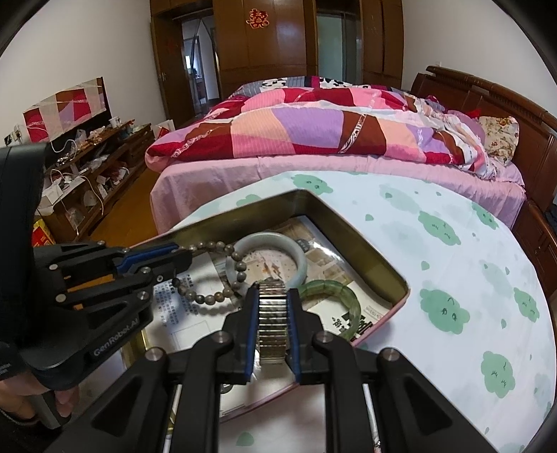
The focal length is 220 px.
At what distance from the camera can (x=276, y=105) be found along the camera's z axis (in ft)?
2.71

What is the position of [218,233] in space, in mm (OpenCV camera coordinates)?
(-56, 7, 202)

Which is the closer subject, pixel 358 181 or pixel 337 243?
pixel 337 243

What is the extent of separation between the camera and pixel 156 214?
0.77 metres

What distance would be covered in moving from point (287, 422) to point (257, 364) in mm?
50

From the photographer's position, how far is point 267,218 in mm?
226

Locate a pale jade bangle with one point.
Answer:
(297, 256)

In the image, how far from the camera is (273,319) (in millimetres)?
103

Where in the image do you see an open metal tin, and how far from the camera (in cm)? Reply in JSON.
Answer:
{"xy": [365, 253], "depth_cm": 17.2}

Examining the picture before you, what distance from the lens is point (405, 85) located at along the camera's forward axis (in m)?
2.31

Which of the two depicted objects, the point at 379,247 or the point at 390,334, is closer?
the point at 390,334

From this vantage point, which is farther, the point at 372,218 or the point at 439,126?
the point at 439,126

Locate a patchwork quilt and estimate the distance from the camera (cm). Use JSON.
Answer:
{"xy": [311, 128], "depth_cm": 69.3}

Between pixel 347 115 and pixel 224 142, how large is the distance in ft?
1.53

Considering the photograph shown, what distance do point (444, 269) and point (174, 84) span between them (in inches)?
150.72

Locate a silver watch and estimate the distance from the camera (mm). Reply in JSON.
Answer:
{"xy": [272, 317], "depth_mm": 103}

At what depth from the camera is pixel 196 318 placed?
159mm

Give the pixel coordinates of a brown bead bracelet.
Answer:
(219,299)

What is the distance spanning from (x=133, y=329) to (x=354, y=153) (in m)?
0.78

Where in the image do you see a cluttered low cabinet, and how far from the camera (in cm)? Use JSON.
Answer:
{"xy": [94, 167], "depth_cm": 113.7}

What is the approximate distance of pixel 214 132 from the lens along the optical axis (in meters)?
0.72

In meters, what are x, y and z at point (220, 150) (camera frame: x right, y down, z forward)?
(-0.198, -0.264, 0.703)

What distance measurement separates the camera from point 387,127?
726 millimetres
